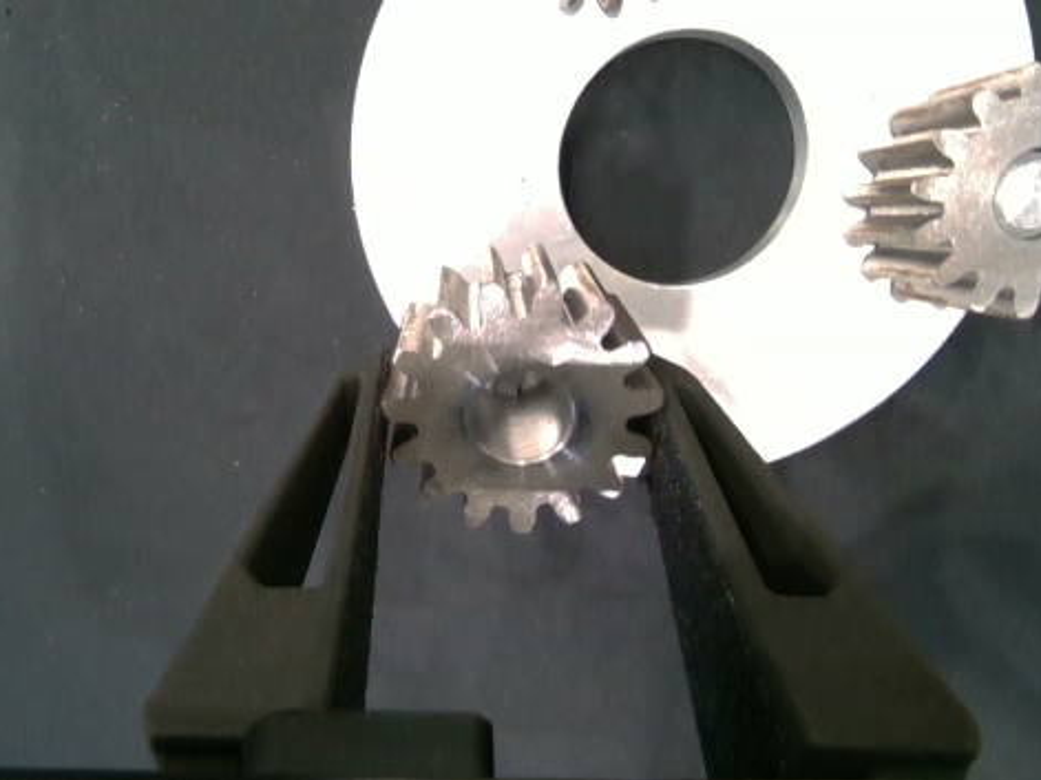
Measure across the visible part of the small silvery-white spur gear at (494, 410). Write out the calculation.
Actual size ~ 3.7 cm
Edges: (423, 467), (617, 313)
Apparent size = sqrt((617 - 423)**2 + (467 - 313)**2) = 248 px
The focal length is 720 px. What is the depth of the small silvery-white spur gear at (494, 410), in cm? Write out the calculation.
Depth = focal length * actual size / apparent size = 720 * 3.7 / 248 = 10.7 cm
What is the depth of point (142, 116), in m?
0.159
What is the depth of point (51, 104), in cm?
16.0
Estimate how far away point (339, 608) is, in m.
0.074
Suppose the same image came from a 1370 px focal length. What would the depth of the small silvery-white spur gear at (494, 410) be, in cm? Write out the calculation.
Depth = focal length * actual size / apparent size = 1370 * 3.7 / 248 = 20.4 cm
